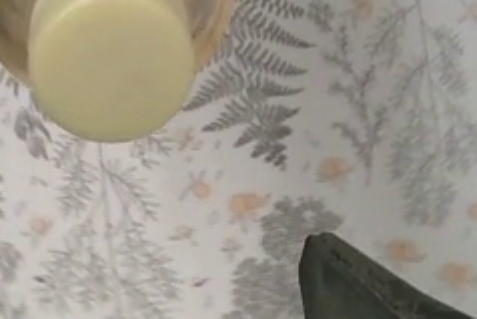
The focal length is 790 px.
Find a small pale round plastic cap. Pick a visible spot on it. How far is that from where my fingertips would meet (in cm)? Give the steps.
Where the fingertips would meet: pixel (128, 249), depth ≈ 14.9 cm
Small pale round plastic cap: pixel (109, 39), depth ≈ 13.3 cm
Forward = object depth - fingertip depth = 13.3 - 14.9 = -1.6 cm
Right of the fingertips ≈ -0.3 cm
Down from the fingertips ≈ -3.7 cm
Distance = √(forward² + right² + down²) = √((-1.6)² + (-0.3)² + (-3.7)²) = 4.0 cm
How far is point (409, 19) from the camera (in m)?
0.505
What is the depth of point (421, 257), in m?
0.468
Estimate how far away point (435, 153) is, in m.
0.485
